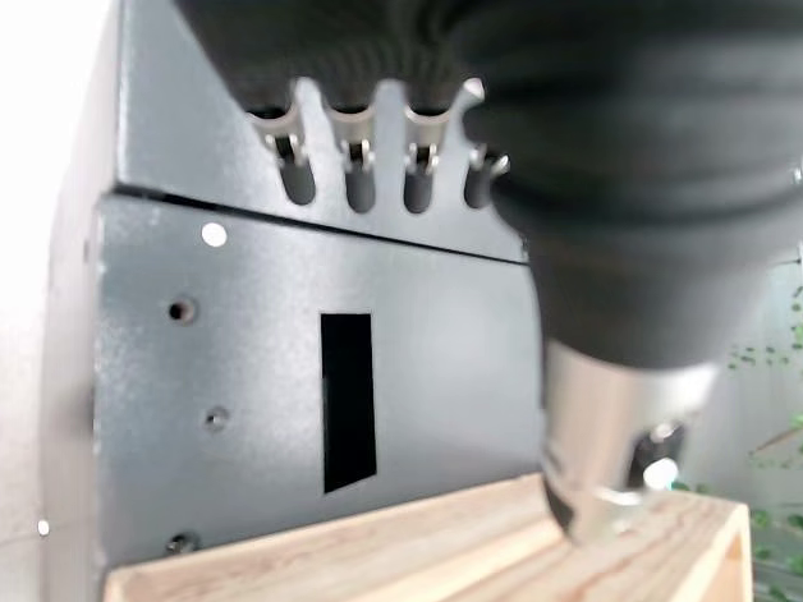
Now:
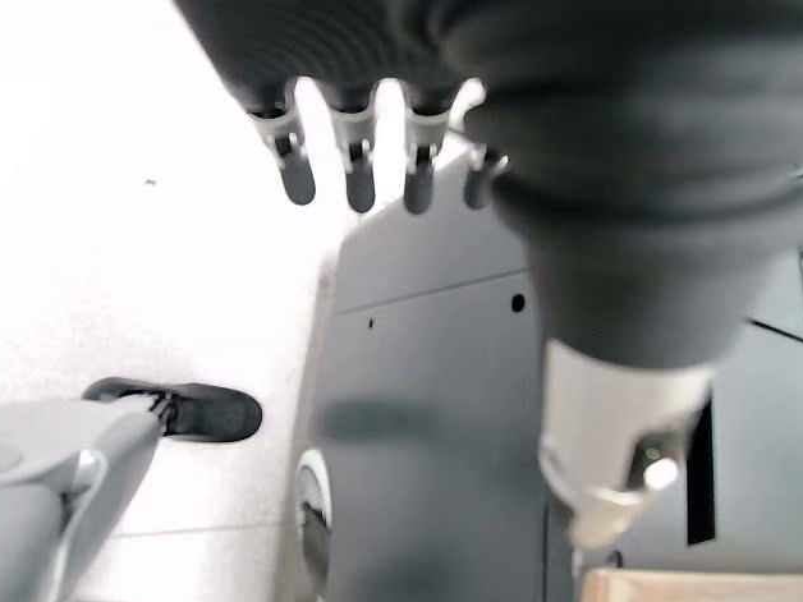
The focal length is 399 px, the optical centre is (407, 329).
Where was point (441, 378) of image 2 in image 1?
[69, 359]
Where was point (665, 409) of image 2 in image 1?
on the gripper
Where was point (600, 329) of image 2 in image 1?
on the gripper
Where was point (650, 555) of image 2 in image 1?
[252, 523]
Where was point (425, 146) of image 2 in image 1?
on the gripper
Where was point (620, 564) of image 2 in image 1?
[196, 545]
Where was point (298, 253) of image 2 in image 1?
[14, 213]
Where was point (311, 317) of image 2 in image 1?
[45, 291]
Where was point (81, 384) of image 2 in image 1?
out of view
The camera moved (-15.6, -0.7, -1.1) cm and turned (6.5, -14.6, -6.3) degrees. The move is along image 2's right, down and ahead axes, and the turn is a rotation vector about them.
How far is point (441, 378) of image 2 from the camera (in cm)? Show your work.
Match in image 1: (69, 359)
Lens distortion: small
Without the rotation = (69, 359) rotated by (-6.5, 14.6, 6.3) degrees = (210, 370)
Disparity in x = 210 - 441 = -231 px
Pixels from centre = 210 - 407 = -197 px
Depth = (focal length * move right - pixels from centre * move ahead) / disparity = (399 * (-15.6) - (-197) * (-1.1)) / (-231) = (-6224.4 - 216.7) / (-231) = -6441.1 / (-231) = 27.9 cm
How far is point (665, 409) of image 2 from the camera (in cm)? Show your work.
Match in image 1: it moves with the camera, so can't triangulate
Estimated depth ~ 7.3 cm
